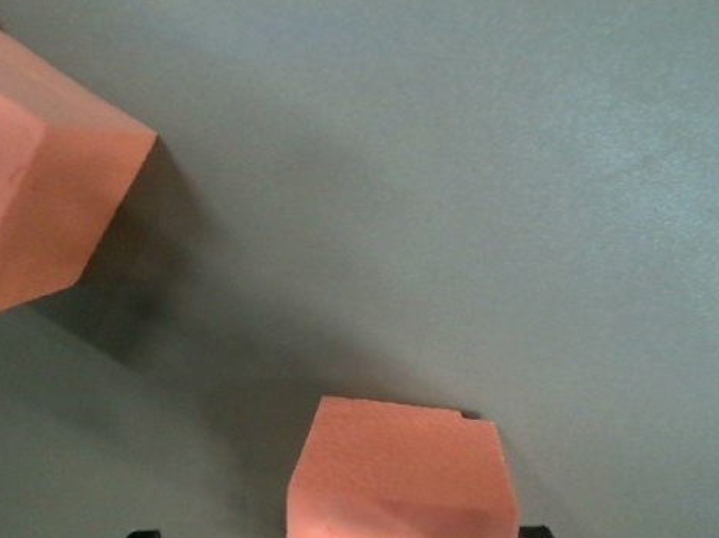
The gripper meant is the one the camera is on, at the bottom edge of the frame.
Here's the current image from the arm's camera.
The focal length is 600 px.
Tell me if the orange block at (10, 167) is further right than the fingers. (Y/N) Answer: N
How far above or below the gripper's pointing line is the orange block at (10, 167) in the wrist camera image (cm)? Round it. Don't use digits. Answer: Up ten centimetres
